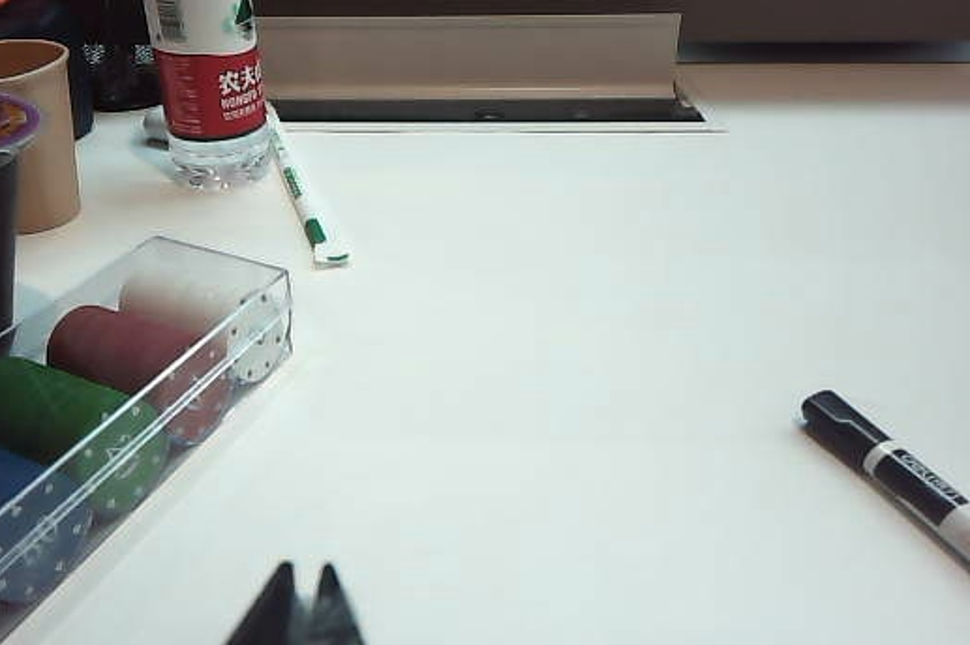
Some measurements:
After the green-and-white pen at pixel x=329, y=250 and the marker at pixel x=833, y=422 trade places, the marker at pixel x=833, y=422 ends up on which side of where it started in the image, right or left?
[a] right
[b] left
b
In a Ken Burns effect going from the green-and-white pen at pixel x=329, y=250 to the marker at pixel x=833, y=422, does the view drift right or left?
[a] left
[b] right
b
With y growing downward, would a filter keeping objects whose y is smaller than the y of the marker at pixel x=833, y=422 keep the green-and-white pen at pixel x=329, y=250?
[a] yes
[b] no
a
